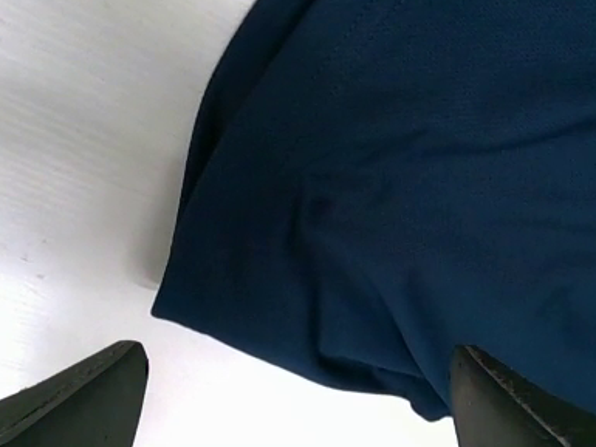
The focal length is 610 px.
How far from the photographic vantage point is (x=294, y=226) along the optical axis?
23.2 centimetres

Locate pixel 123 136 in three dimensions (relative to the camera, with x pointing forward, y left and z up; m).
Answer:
(0.210, 0.059, 0.029)

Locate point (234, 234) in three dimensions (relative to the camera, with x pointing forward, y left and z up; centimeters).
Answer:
(22.8, 2.3, -0.4)

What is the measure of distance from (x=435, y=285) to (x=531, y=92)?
0.085 meters

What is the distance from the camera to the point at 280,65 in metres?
0.198

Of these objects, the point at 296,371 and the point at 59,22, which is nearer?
the point at 59,22

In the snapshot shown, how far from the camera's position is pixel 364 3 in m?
0.188

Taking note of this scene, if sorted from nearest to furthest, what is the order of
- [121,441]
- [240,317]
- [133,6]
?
[121,441] < [133,6] < [240,317]

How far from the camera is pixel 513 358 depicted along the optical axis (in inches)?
10.97

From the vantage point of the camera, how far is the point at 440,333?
10.39 inches

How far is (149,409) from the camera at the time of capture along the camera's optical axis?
0.980 ft

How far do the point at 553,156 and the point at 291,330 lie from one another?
12.3cm

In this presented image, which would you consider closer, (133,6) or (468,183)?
(133,6)

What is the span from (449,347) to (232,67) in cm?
15.4

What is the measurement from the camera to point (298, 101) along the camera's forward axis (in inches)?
7.98

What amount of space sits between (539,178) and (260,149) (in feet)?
0.340

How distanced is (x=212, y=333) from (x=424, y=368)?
0.323 ft

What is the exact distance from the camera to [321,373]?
269mm

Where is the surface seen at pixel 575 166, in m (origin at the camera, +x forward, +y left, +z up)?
(0.223, -0.102, 0.021)

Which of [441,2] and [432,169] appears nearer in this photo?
[441,2]

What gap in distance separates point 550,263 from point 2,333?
9.25 inches

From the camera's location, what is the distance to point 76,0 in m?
0.184

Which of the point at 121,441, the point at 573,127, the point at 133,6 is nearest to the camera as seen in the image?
the point at 121,441
